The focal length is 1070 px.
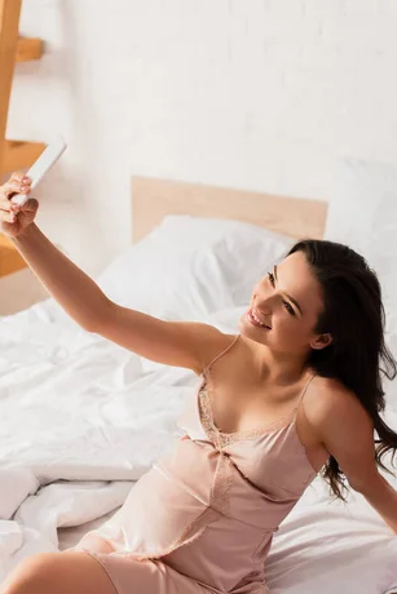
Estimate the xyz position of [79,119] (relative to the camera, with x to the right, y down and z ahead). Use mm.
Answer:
(-374, -558, 3371)

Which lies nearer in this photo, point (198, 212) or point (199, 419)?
point (199, 419)

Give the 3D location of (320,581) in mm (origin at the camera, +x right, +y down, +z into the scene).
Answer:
(179, 419, 1556)

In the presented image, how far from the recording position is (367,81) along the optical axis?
2.84 metres

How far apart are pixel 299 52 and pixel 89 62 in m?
0.72

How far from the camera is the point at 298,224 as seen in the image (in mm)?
3039

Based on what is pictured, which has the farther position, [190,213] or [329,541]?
[190,213]

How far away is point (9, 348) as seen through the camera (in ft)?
8.53

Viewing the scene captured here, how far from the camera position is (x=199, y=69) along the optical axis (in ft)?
10.2

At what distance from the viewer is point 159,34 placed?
10.4 ft

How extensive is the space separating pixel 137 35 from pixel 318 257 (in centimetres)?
189

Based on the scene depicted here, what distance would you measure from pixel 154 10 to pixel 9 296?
1.15 m

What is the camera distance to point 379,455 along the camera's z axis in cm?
160

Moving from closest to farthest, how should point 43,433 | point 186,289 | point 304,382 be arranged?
point 304,382, point 43,433, point 186,289

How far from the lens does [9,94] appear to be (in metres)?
3.23

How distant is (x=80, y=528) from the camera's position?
1747 mm

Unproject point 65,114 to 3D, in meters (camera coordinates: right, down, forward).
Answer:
(-0.42, -0.58, 3.39)

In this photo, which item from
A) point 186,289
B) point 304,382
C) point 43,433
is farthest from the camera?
point 186,289

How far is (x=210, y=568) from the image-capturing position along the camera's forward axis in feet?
4.79

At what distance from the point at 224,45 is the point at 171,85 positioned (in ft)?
0.72

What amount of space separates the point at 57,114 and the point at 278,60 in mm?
801

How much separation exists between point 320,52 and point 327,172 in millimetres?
327

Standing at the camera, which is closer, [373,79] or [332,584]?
[332,584]
